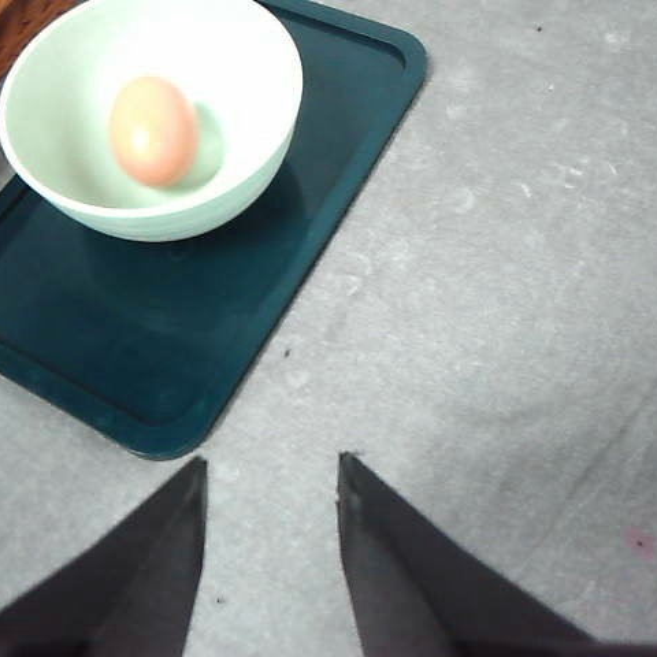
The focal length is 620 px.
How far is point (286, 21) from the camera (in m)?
0.365
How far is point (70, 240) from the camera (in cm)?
31.4
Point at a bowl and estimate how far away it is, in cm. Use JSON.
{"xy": [229, 55], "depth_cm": 30.8}
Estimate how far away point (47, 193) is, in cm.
25.3
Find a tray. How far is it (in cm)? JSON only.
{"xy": [138, 336], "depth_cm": 28.8}
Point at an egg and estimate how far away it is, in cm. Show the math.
Location: (153, 119)
Endpoints: (153, 75), (153, 185)
Size in pixels = 185 - 75 = 110 px
Actual size ≈ 5.1 cm
Distance = focal length × actual size / size in pixels = 620 × 5.1 / 110 = 28.7 cm
